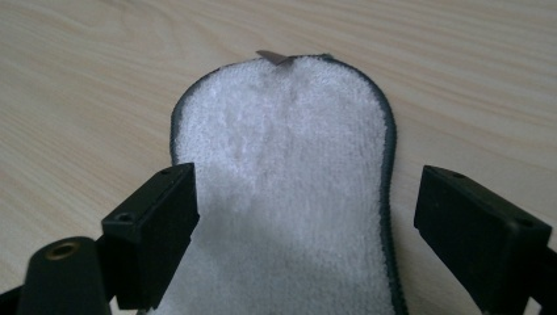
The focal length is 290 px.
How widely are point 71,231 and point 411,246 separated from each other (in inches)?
5.75

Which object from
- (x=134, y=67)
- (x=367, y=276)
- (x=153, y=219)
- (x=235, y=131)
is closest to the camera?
(x=153, y=219)

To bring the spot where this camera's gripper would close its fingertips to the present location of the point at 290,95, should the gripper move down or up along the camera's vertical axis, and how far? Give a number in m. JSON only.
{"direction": "up", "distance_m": 0.037}

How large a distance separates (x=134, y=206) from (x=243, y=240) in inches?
2.32

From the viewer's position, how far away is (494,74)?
136 mm

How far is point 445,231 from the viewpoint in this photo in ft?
0.258

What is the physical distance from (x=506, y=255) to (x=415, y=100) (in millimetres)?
91

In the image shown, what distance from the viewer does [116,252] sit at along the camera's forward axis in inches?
2.39

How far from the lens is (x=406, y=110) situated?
13.4cm

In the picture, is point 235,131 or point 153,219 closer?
point 153,219

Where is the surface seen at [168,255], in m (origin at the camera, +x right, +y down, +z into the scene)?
(-0.029, 0.026, 0.075)

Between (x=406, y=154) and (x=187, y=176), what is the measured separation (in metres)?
0.093

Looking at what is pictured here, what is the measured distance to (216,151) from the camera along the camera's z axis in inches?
5.16

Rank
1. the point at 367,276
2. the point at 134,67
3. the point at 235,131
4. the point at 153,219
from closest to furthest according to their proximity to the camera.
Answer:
the point at 153,219 → the point at 367,276 → the point at 235,131 → the point at 134,67

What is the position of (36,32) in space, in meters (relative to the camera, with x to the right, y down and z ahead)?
(-0.157, -0.081, 0.184)

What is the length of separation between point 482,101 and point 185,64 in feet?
0.496

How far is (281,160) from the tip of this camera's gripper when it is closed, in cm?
1.8

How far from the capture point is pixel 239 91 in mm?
144

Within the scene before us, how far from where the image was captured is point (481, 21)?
0.491ft

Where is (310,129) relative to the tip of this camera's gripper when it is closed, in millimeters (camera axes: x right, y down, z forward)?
(6, -19, 19)

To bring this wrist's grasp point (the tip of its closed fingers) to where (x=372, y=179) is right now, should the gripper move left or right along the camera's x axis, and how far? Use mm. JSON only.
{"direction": "right", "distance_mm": 31}

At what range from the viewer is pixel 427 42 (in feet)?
0.484

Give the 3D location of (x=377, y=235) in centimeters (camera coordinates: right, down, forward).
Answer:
(3.9, 3.1, 11.2)

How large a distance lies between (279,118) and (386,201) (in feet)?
0.197

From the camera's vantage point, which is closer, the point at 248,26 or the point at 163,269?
the point at 163,269

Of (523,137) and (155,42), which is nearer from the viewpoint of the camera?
(523,137)

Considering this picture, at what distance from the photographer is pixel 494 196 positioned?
7.0 cm
